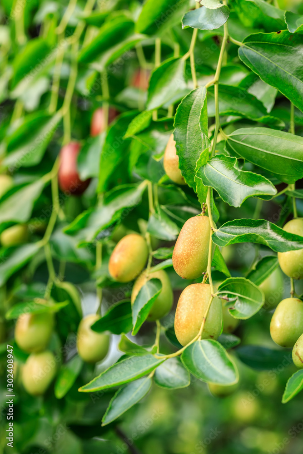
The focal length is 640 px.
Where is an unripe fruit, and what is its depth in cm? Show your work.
Pixel: (196, 313)
Edges: (186, 344), (202, 283)
Span in pixels = sqrt((202 - 186)^2 + (344 - 283)^2) = 63 px
Real span: about 3.0 cm
Distance = focal length * real span / span in pixels = 640 * 3.0 / 63 = 30.5 cm
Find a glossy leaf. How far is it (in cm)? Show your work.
Pixel: (123, 372)
Edges: (78, 390), (164, 359)
Span in pixels = sqrt((164 - 78)^2 + (390 - 359)^2) = 91 px
Real span: about 4.5 cm
Distance = focal length * real span / span in pixels = 640 * 4.5 / 91 = 31.6 cm
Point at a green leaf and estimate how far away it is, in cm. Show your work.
Pixel: (191, 133)
Edges: (189, 185), (195, 89)
Span in pixels = sqrt((195 - 189)^2 + (185 - 89)^2) = 96 px
Real span: about 4.9 cm
Distance = focal length * real span / span in pixels = 640 * 4.9 / 96 = 32.7 cm
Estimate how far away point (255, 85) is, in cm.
37.8
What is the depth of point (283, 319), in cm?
32.7
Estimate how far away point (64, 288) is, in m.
0.48
